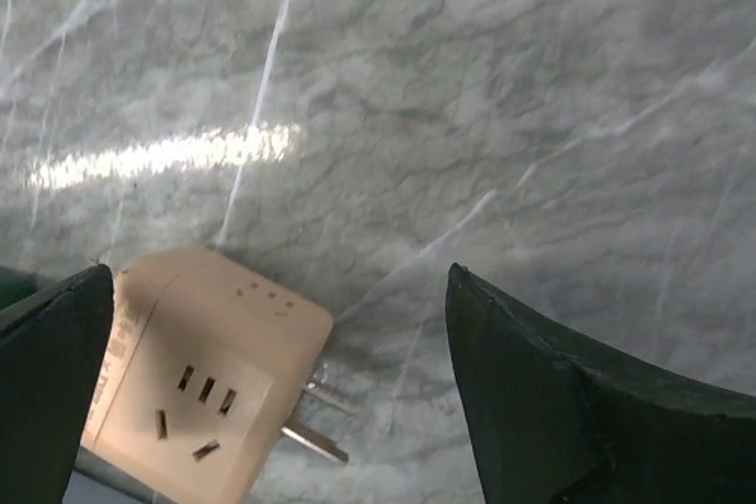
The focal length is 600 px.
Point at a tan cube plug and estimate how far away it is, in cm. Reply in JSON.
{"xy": [213, 347], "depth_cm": 15.0}
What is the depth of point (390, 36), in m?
0.197
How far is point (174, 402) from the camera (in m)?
0.153
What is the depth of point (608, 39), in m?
0.184
